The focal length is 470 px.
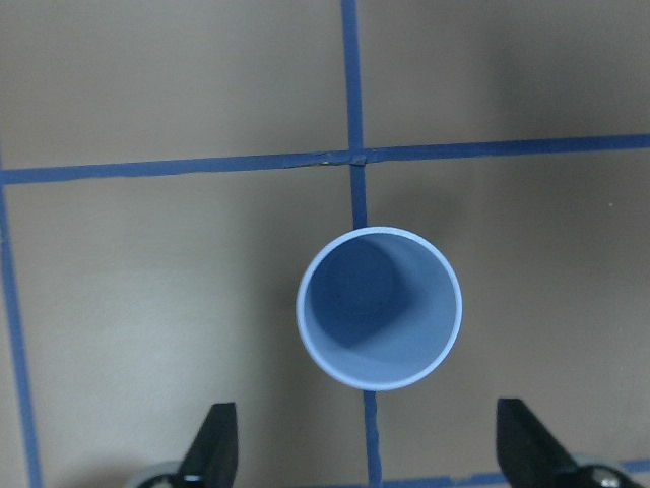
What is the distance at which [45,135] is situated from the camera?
12.44 inches

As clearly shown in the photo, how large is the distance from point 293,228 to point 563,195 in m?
0.190

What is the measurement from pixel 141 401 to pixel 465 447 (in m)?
0.232

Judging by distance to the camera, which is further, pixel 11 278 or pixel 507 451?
pixel 11 278

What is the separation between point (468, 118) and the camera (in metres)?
0.324

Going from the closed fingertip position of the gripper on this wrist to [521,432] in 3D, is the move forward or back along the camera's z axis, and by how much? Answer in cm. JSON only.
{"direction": "back", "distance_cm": 3.2}

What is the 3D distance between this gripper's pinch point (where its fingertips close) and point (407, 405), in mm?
189

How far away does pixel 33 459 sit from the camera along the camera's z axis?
33.0 cm

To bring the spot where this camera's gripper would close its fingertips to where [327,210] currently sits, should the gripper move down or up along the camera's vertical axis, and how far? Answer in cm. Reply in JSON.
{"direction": "up", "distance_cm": 8.2}

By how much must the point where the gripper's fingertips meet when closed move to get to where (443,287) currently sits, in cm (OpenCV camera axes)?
(4.6, -3.6, 8.0)

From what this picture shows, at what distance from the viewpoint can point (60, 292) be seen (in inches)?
12.71

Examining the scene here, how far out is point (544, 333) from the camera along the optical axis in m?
0.335

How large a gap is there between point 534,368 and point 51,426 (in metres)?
0.344

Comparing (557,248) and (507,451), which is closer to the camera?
(507,451)

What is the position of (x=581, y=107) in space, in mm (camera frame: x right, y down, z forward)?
(176, -96, 326)

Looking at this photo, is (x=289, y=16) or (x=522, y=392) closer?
(x=289, y=16)

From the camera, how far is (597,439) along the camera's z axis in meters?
0.341

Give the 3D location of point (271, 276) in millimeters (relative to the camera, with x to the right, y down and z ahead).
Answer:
(-39, 21, 327)

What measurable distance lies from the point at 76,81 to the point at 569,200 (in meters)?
0.346

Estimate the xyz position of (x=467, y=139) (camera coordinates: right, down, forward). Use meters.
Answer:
(0.096, -0.073, 0.325)

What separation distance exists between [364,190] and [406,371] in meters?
0.139

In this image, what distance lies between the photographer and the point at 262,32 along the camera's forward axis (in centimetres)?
31.6

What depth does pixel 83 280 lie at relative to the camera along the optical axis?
32.3cm

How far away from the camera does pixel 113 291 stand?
0.324 m

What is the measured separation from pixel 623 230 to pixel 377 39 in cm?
21.8
